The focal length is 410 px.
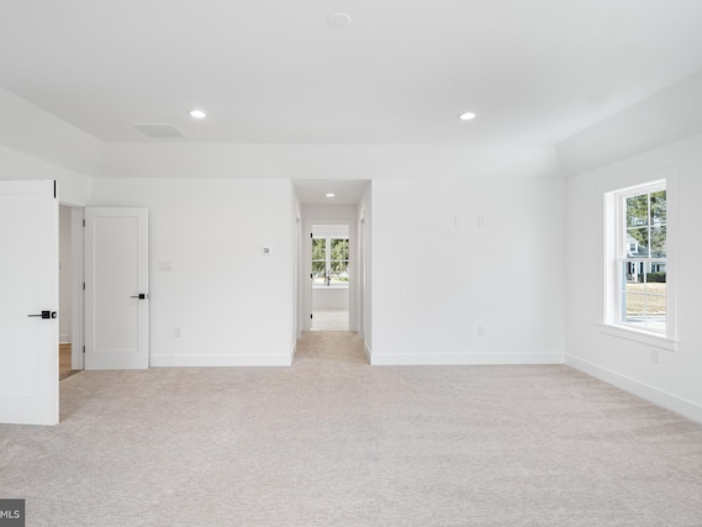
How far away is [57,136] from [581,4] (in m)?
4.57

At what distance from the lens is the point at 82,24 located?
2.34m

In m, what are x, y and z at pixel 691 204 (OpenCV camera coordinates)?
(2.99, -0.52, 3.77)

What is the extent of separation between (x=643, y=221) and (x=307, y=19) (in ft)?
13.5

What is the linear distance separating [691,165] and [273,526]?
4355 millimetres

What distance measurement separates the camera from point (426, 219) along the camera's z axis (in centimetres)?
553

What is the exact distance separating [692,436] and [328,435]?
2.83m

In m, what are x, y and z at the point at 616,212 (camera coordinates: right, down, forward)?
(3.02, -0.58, 4.86)

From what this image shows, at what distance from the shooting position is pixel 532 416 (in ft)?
12.2

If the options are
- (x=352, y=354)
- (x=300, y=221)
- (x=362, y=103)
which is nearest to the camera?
(x=362, y=103)

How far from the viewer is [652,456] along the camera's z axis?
2.97 metres

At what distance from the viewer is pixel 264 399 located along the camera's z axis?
407 centimetres

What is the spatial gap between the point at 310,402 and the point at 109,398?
6.65 feet

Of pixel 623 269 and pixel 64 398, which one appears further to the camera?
pixel 623 269

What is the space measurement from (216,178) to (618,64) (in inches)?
171

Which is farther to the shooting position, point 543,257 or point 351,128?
point 543,257

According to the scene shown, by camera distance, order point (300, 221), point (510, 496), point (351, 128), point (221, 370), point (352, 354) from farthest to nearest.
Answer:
point (300, 221) → point (352, 354) → point (221, 370) → point (351, 128) → point (510, 496)

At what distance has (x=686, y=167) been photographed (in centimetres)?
380

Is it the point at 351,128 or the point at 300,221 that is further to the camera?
the point at 300,221

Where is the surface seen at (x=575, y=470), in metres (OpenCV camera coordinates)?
(1.44, 1.34, 2.73)

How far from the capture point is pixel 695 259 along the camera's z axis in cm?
374

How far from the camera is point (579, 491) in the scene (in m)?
2.48

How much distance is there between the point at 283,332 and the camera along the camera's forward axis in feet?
17.8
